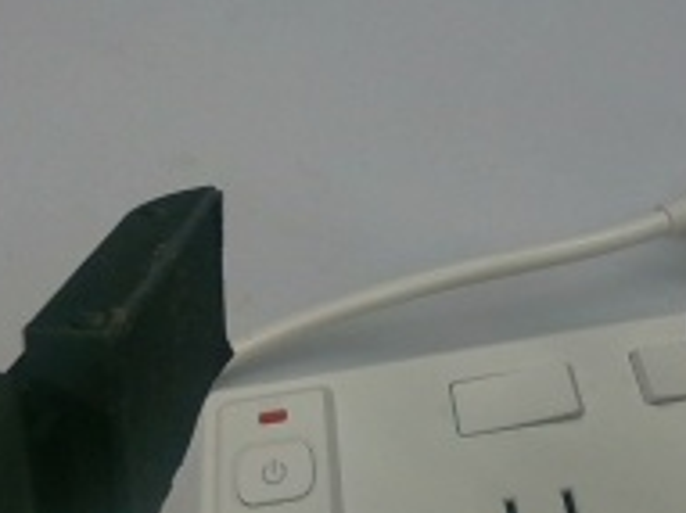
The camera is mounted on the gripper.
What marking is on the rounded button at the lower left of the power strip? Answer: It has a power symbol, a broken circle with a short line at the top.
Depth estimate for point 666,478, please. [millimeters] Leave out the unit. Answer: 170
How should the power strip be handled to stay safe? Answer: Keep the gripper out of its sockets
Which is closer: point 483,87, point 590,403? Answer: point 590,403
Estimate the camera's range to point 598,496. [millimeters] Leave out the unit. Answer: 171
State how much farther from the camera point 651,238 is than the strip at 565,482. [millimeters] Leave out the unit. Answer: 35
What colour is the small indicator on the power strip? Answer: Red
